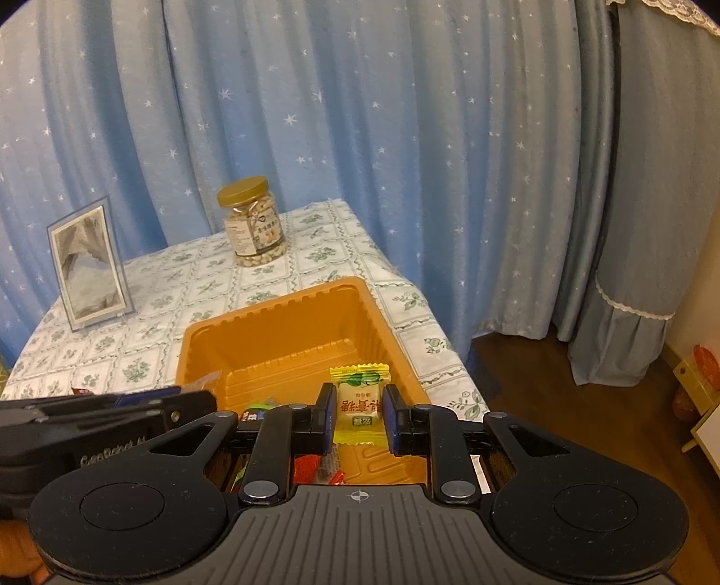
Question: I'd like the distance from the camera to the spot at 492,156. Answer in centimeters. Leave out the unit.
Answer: 86.3

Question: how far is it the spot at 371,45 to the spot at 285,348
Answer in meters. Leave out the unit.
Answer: 0.739

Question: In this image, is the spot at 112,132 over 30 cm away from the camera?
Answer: yes

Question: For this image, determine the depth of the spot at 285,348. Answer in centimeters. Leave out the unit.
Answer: 38.0

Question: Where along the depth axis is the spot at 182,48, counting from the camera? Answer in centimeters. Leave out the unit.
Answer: 48.9

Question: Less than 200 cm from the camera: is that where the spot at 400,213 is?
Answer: yes

